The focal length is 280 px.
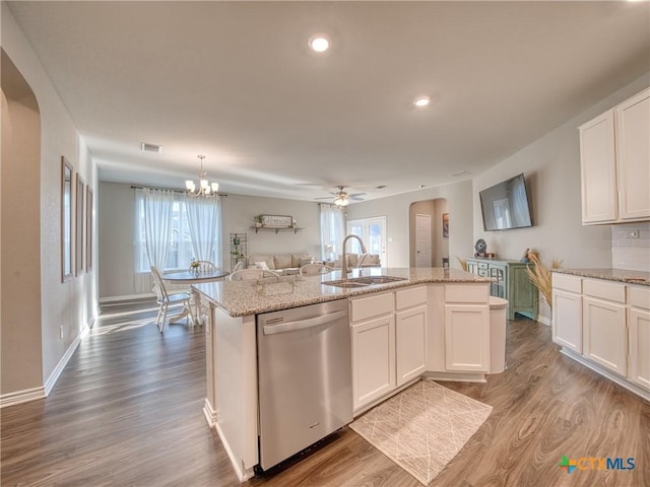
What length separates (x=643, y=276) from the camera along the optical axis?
7.20ft

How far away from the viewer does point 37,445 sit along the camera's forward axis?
65.9 inches

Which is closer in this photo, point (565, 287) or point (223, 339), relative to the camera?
point (223, 339)

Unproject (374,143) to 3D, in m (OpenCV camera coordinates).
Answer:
(0.68, -1.39, 3.82)

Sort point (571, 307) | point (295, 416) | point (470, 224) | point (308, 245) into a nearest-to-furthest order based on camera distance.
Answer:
1. point (295, 416)
2. point (571, 307)
3. point (470, 224)
4. point (308, 245)

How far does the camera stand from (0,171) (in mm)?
2066

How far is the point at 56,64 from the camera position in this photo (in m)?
2.12

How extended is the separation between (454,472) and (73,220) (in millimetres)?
4222

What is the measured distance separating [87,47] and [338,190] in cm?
555

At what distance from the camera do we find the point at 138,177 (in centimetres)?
560

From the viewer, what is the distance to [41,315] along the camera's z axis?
2.18 meters

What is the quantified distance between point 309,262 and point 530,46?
6914 mm

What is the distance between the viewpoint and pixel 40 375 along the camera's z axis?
86.3 inches

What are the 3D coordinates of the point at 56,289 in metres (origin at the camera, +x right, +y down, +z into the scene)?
(-2.49, 0.43, 2.56)

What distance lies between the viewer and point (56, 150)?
2.58 metres

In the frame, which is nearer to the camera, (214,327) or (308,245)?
(214,327)

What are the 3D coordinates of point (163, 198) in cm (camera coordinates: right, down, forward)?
(-379, -106, 644)

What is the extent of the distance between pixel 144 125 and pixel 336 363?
3.30m

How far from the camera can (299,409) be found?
1531mm

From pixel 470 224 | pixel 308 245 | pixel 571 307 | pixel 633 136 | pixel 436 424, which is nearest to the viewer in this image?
pixel 436 424

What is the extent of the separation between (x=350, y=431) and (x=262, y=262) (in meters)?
5.98

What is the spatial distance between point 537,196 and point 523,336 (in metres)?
2.04

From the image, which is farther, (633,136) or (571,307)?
(571,307)
